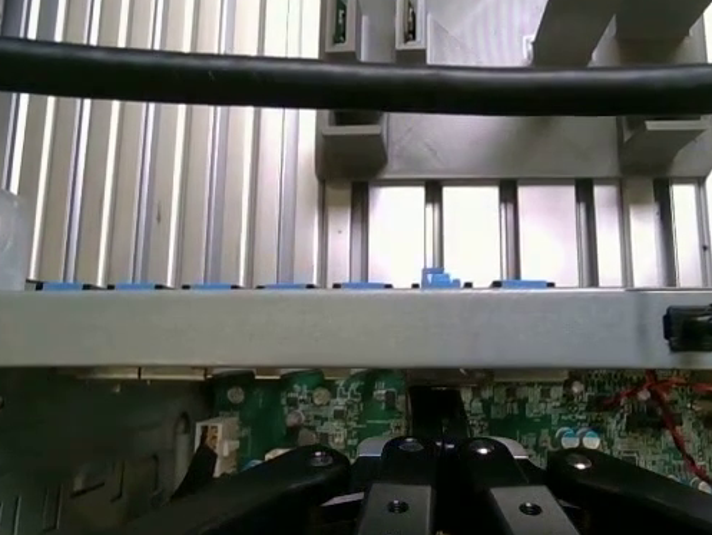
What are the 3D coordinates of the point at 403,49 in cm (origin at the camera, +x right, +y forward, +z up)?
(2.4, 27.9, 10.9)

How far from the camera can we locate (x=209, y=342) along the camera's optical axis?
0.123 meters

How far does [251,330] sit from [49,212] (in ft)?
0.807

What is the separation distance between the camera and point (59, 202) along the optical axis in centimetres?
31.7

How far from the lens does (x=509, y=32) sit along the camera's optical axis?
0.981 feet

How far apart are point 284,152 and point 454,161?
0.092m

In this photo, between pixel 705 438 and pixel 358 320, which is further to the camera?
pixel 705 438

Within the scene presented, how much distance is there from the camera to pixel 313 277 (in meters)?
0.296

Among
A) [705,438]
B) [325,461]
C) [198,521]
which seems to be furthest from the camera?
[705,438]

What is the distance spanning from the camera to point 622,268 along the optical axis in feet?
0.916

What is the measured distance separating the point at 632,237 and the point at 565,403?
0.310 ft

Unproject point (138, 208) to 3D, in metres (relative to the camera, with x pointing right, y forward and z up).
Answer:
(-0.118, 0.312, 0.032)

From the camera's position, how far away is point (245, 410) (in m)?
0.275

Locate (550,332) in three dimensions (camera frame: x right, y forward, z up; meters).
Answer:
(0.040, 0.114, -0.013)

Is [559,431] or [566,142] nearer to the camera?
[559,431]

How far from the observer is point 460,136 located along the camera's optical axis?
29.4 cm

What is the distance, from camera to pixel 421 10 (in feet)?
0.922

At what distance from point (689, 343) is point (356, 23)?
0.235m

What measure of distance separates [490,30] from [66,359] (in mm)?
266

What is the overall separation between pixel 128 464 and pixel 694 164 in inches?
11.63

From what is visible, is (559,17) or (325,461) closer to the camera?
(325,461)

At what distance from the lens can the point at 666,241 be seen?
0.279m

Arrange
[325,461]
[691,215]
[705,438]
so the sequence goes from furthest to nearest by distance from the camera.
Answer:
1. [691,215]
2. [705,438]
3. [325,461]
